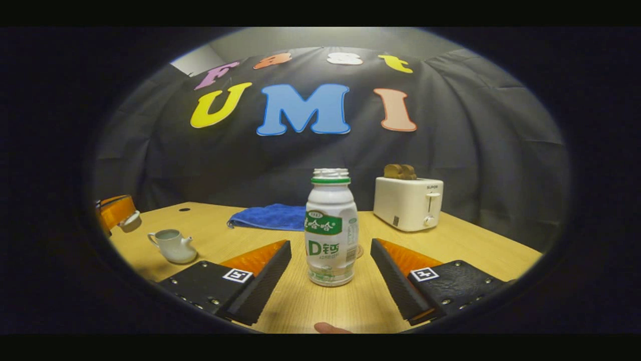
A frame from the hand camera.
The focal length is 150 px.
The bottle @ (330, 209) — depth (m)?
About 0.153 metres
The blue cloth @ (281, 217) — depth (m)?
About 0.412 metres
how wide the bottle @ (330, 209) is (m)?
About 0.060 metres
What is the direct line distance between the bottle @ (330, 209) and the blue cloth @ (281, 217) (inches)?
About 11.5 inches
